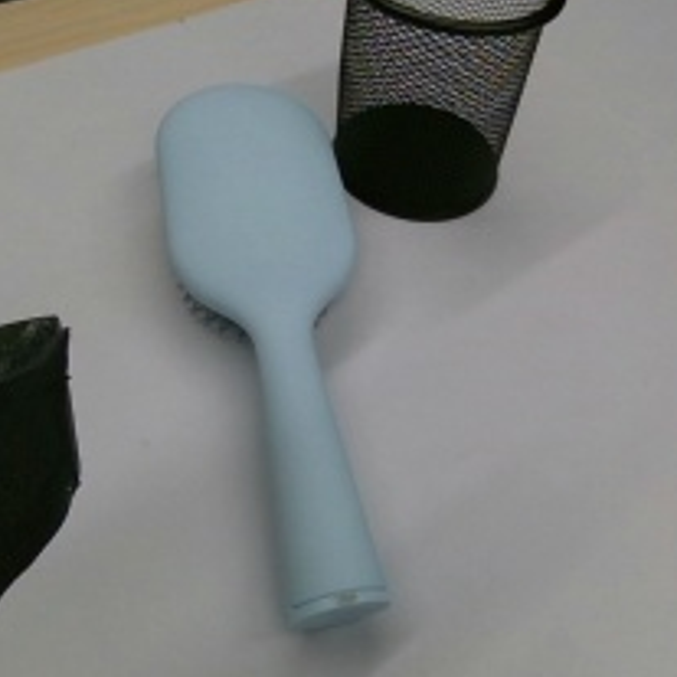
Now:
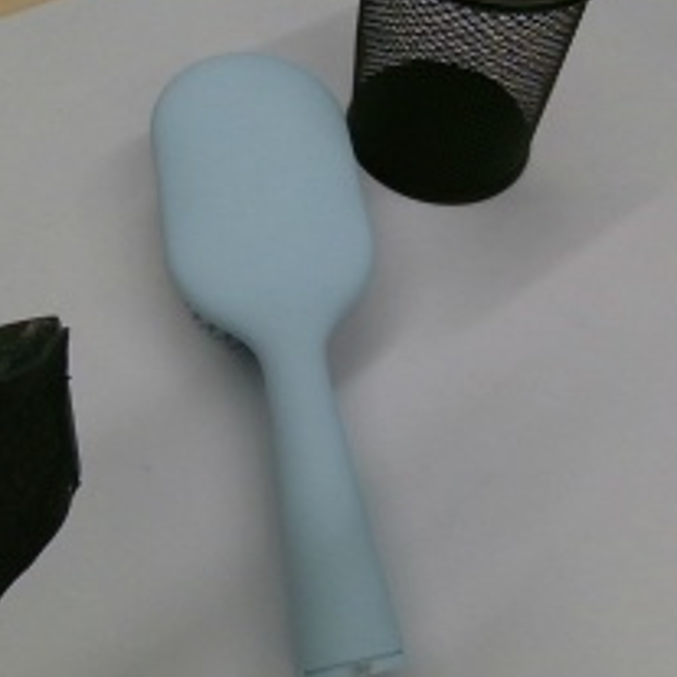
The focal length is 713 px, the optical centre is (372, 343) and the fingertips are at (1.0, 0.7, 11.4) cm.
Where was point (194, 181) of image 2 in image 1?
[194, 186]
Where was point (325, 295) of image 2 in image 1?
[313, 286]
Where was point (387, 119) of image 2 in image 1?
[368, 142]
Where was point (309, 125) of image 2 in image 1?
[298, 141]
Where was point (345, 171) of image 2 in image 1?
[331, 182]
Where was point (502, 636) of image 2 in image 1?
[482, 592]
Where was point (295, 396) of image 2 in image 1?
[286, 373]
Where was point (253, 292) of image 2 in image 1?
[248, 282]
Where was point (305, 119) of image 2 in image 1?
[295, 135]
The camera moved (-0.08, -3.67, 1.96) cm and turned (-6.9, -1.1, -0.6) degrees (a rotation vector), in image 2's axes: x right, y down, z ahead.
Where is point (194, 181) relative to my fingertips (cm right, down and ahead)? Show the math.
Match in image 1: (194, 186)
Lens distortion: small
With the camera's turn undone = (194, 186) rotated by (6.9, 1.1, 0.6) degrees = (205, 92)
Disparity in y = 92 - 181 = -89 px
Pixels from centre = 92 - 343 = -251 px
Depth = (focal length · move down - pixels from centre · move ahead) / disparity = (713 · (-3.67) - (-251) · 1.96) / (-89) = (-2616.71 - (-491.96)) / (-89) = -2124.75 / (-89) = 23.9 cm
Right of the camera = (x - centre x) · depth / focal length = (194 - 372) · 23.9 / 713 = -6.0 cm
Down from the camera = (y - centre y) · depth / focal length = (181 - 343) · 23.9 / 713 = -5.4 cm
Offset = (right, down, depth) - fingertips = (-6.0, -5.4, 23.9) - (1.0, 0.7, 11.4) = (-7.0, -6.1, 12.5) cm
Between the fingers? no
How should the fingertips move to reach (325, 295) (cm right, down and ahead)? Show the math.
Match in image 1: (313, 286)
Lens distortion: small
With the camera's turn undone = (313, 286) rotated by (6.9, 1.1, 0.6) degrees = (327, 198)
Disparity in y = 198 - 295 = -97 px
Pixels from centre = 198 - 343 = -145 px
Depth = (focal length · move down - pixels from centre · move ahead) / disparity = (713 · (-3.67) - (-145) · 1.96) / (-97) = (-2616.71 - (-284.2)) / (-97) = -2332.51 / (-97) = 24.0 cm
Right of the camera = (x - centre x) · depth / focal length = (325 - 372) · 24.0 / 713 = -1.6 cm
Down from the camera = (y - centre y) · depth / focal length = (295 - 343) · 24.0 / 713 = -1.6 cm
Offset = (right, down, depth) - fingertips = (-1.6, -1.6, 24.0) - (1.0, 0.7, 11.4) = (-2.6, -2.3, 12.6) cm
Between the fingers? no
